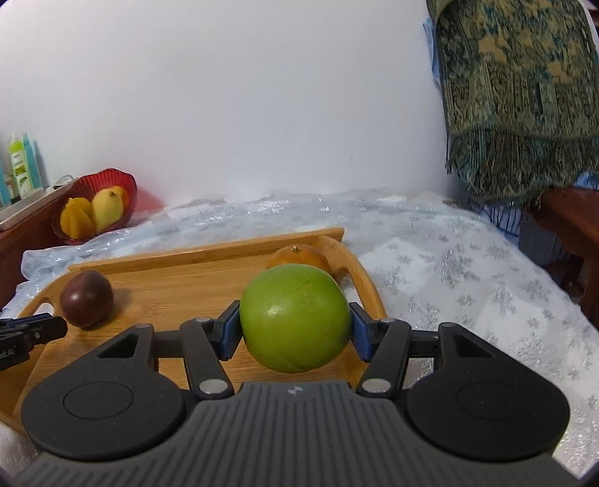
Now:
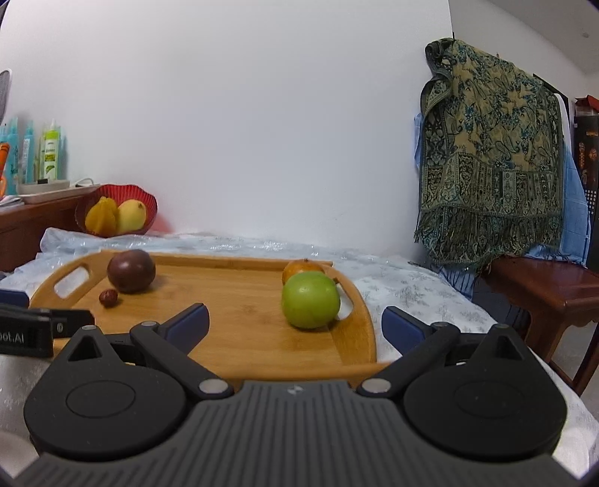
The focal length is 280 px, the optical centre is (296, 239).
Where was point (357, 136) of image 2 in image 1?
[356, 53]
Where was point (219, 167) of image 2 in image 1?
[197, 122]
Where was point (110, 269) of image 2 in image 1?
[62, 304]
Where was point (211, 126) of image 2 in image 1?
[178, 79]
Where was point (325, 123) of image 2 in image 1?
[314, 44]
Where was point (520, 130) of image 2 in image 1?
[551, 35]
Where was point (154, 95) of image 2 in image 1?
[109, 66]
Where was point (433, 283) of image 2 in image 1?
[479, 235]
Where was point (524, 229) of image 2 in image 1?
[569, 153]
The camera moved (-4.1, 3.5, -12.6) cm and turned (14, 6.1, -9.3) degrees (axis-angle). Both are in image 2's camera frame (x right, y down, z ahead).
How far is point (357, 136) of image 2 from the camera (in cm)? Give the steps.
In image 1: (356, 53)
Lens distortion: too large to triangulate
Depth ≈ 69.9 cm
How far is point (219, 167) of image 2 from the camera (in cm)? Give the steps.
In image 1: (197, 122)
Lens distortion: too large to triangulate
Depth ≈ 70.6 cm
